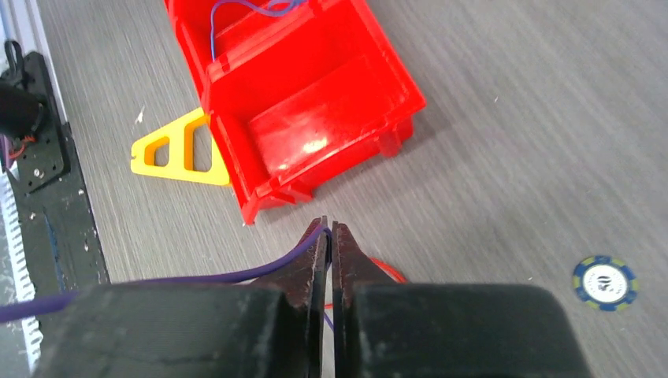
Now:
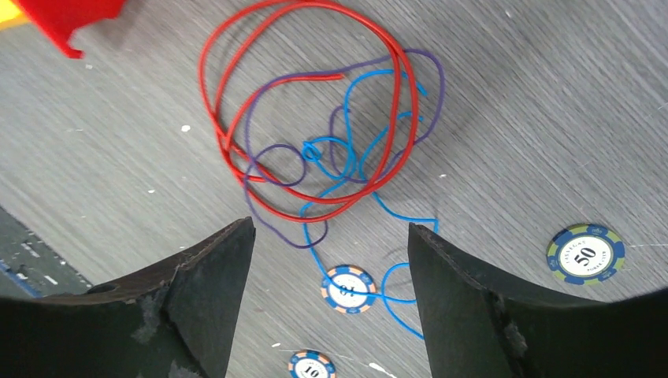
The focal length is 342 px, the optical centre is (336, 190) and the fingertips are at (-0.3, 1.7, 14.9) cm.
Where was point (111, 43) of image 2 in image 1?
[267, 218]
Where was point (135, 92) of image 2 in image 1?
[266, 253]
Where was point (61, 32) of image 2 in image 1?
[253, 209]
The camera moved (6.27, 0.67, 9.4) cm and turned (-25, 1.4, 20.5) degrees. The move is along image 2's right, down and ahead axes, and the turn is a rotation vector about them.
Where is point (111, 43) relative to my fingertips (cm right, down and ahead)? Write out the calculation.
In image 1: (267, 218)
Lens distortion: small
With the camera's turn undone = (267, 218) rotated by (25, -1.4, -20.5) degrees = (242, 93)
Disparity in x = 242 − 111 = 131 px
Pixels from centre = 242 − 336 = -94 px
Depth = (focal length × move right − pixels from centre × move ahead) / disparity = (342 × 6.27 − (-94) × 9.4) / 131 = (2144.34 − (-883.6)) / 131 = 3027.94 / 131 = 23.1 cm
Right of the camera ≈ -15.4 cm
Down from the camera ≈ -10.0 cm
From the fingertips = (right, down, depth) − fingertips = (-15.4, -10.0, 23.1) − (-0.3, 1.7, 14.9) = (-15.1, -11.7, 8.2) cm
Would closing now pinch that exact spot? no
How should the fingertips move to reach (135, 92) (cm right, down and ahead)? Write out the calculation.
In image 1: (266, 253)
Lens distortion: small
With the camera's turn undone = (266, 253) rotated by (25, -1.4, -20.5) degrees = (257, 127)
Disparity in x = 257 − 135 = 122 px
Pixels from centre = 257 − 336 = -79 px
Depth = (focal length × move right − pixels from centre × move ahead) / disparity = (342 × 6.27 − (-79) × 9.4) / 122 = (2144.34 − (-742.6)) / 122 = 2886.94 / 122 = 23.7 cm
Right of the camera = (x − centre x) × depth / focal length = (135 − 336) × 23.7 / 342 = -13.9 cm
Down from the camera = (y − centre y) × depth / focal length = (92 − 190) × 23.7 / 342 = -6.8 cm
From the fingertips = (right, down, depth) − fingertips = (-13.9, -6.8, 23.7) − (-0.3, 1.7, 14.9) = (-13.6, -8.5, 8.8) cm
Would closing now pinch that exact spot? no
